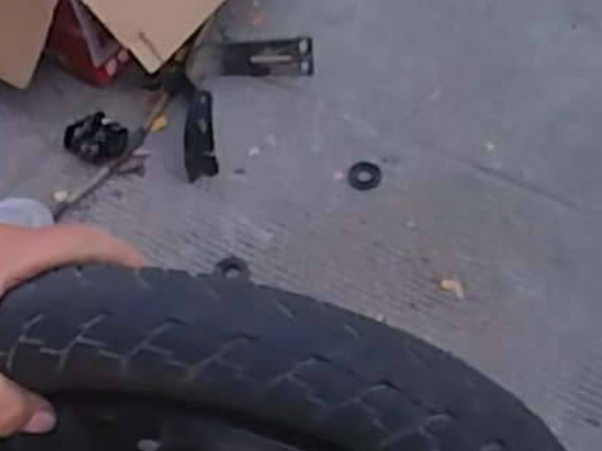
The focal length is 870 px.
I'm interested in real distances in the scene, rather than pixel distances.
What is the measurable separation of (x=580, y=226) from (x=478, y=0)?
1.028 ft

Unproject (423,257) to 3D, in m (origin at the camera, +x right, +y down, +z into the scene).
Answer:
(0.107, 0.028, 0.765)

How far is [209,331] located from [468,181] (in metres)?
0.522

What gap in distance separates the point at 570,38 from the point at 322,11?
26.0 cm

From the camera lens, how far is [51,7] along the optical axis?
2.572 ft

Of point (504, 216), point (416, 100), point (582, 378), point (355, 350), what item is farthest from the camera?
point (416, 100)

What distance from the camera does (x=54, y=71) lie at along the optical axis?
0.887m

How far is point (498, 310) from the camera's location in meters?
0.736

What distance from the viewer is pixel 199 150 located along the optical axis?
0.778m

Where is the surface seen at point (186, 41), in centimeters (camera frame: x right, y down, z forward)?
(-11.4, -18.3, 87.0)

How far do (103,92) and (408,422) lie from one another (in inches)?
24.76

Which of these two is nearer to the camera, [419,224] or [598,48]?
[419,224]

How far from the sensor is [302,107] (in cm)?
86.9

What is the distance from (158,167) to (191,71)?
98mm

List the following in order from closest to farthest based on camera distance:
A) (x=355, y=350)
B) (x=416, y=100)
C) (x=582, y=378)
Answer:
(x=355, y=350) → (x=582, y=378) → (x=416, y=100)

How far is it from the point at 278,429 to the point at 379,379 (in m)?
0.048

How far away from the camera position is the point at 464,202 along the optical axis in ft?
2.592

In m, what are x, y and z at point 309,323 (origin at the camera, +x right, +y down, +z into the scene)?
(0.003, 0.037, 0.334)

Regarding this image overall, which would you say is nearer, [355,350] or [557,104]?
[355,350]

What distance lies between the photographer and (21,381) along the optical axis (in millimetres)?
355

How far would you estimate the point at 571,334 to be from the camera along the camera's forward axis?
71.9 cm

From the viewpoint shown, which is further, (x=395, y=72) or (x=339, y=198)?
(x=395, y=72)

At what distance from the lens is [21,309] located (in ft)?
1.157
